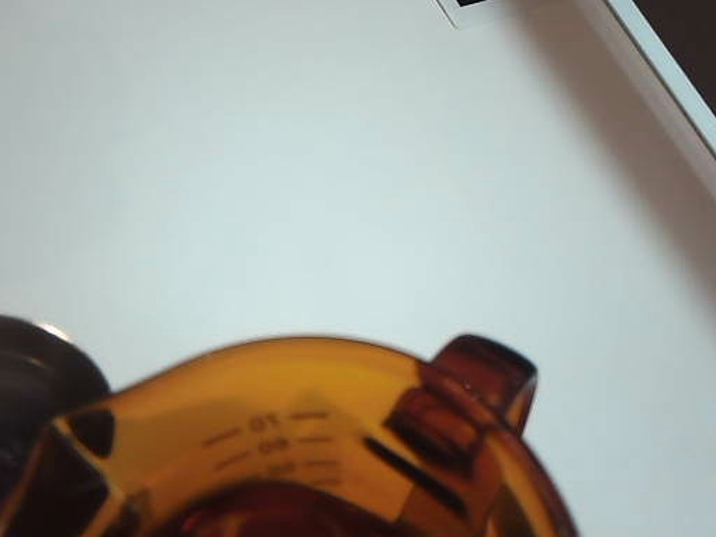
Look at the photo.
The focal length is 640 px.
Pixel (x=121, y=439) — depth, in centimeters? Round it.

7 centimeters.

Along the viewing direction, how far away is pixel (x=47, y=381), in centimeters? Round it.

11 centimeters.

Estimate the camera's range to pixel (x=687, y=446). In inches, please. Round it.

13 inches.

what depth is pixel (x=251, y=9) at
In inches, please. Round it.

13 inches.

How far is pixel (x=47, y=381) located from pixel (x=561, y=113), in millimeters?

353 millimeters.

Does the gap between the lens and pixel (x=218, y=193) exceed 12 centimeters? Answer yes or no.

Yes.

